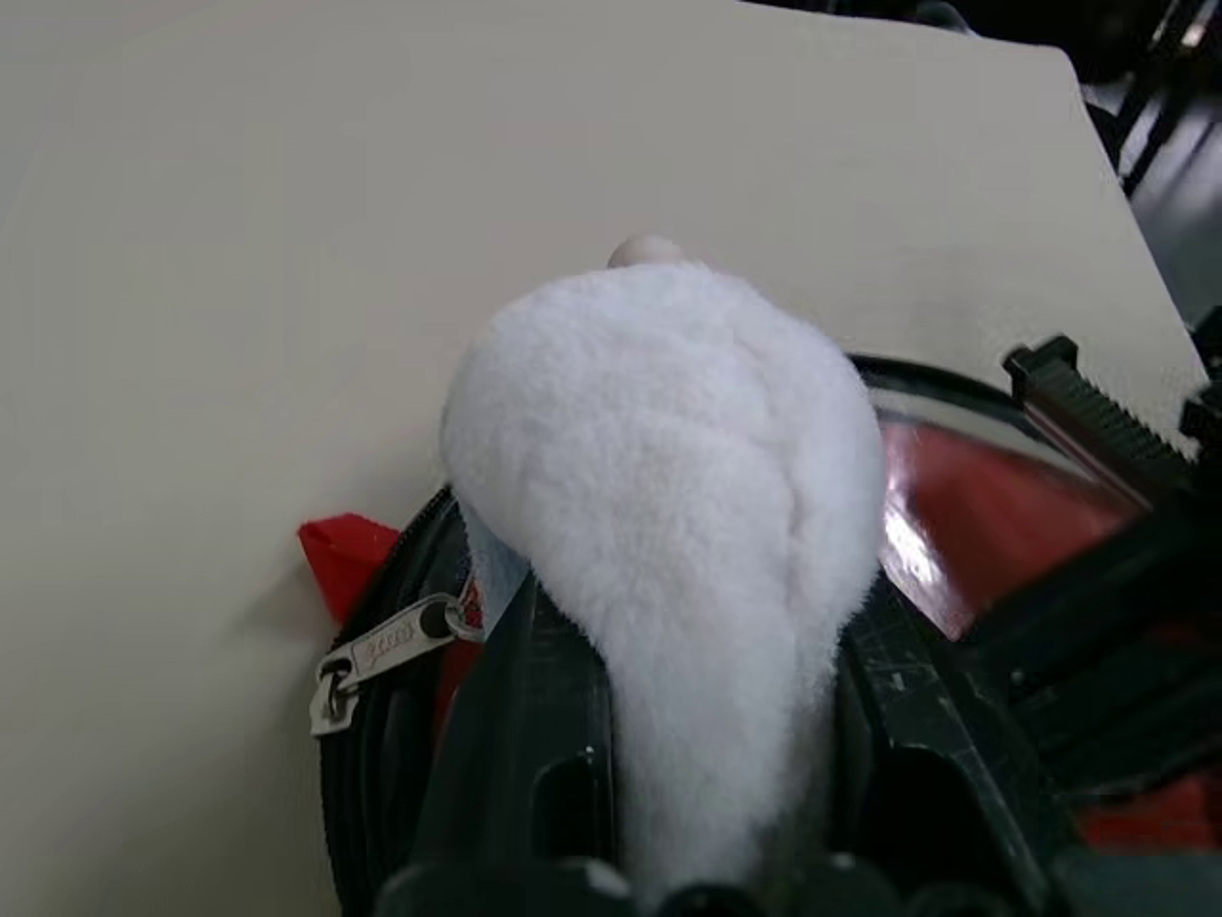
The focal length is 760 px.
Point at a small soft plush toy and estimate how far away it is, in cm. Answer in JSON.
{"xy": [659, 440], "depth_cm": 6.8}
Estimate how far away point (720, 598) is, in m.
0.062
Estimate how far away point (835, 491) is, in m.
0.069
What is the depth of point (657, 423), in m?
0.069
